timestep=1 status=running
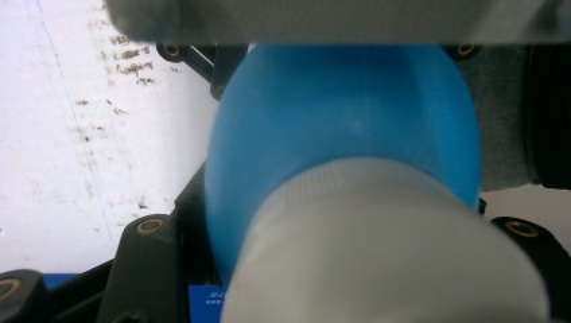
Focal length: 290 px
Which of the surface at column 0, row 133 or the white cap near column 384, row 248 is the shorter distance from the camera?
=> white cap near column 384, row 248
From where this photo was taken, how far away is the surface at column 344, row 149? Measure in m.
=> 0.076
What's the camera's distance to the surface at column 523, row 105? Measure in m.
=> 0.347
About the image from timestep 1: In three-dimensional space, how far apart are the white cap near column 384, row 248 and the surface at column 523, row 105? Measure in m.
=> 0.403
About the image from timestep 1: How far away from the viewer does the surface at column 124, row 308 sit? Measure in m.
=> 0.061
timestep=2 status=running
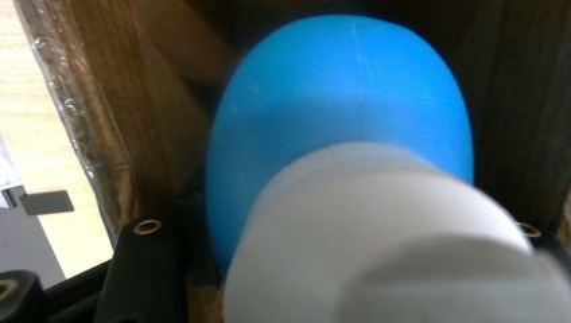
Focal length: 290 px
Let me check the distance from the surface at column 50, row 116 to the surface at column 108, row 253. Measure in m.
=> 0.142
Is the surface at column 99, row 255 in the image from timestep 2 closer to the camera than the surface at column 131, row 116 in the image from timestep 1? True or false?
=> false
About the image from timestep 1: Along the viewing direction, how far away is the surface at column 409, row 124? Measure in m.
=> 0.076
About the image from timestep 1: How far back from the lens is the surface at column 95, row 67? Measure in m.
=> 0.234
